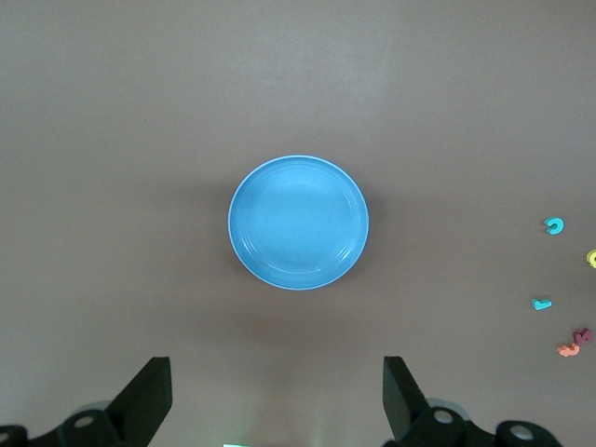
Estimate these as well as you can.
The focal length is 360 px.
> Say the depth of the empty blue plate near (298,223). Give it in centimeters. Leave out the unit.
52.7
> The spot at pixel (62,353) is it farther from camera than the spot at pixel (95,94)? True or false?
true
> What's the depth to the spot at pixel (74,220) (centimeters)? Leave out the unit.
53.4
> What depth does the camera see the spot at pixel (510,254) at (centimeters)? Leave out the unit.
54.4
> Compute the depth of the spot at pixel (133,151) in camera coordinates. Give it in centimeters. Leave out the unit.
50.6
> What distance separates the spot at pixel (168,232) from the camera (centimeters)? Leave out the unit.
53.8
